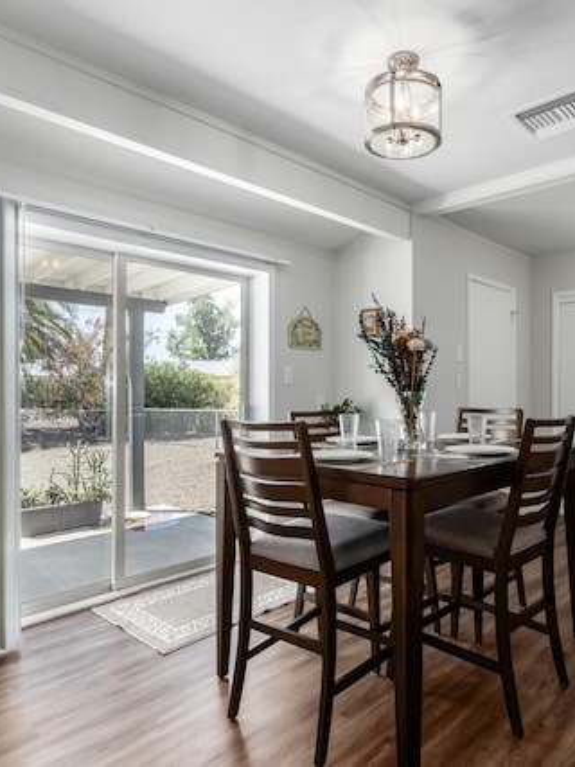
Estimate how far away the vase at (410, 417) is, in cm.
234.2
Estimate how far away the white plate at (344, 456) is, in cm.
199.9
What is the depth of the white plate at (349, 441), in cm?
259.8
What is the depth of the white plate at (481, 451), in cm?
218.8
